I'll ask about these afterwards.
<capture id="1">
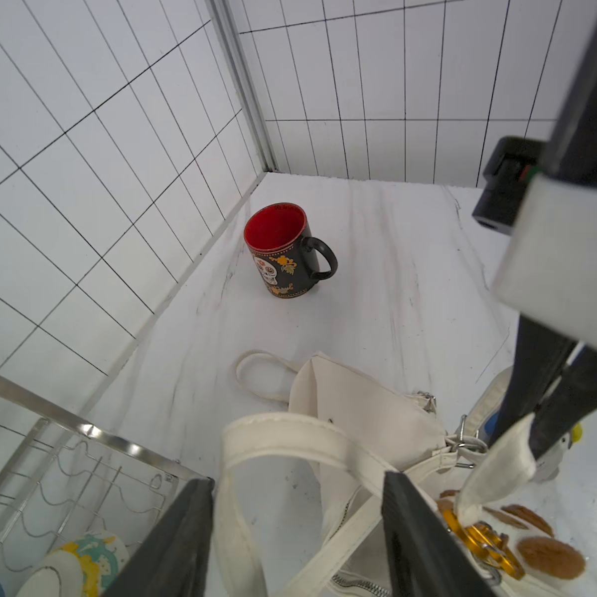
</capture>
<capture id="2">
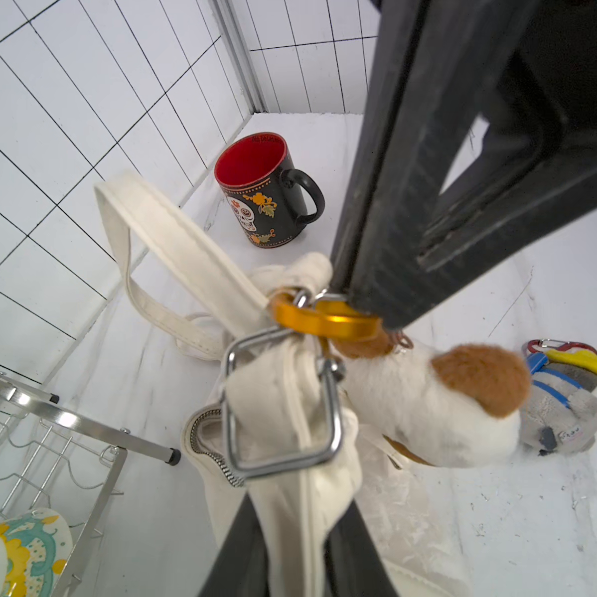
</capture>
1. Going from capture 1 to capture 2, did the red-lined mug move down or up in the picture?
Up.
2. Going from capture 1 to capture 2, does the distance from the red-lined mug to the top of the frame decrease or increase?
Decrease.
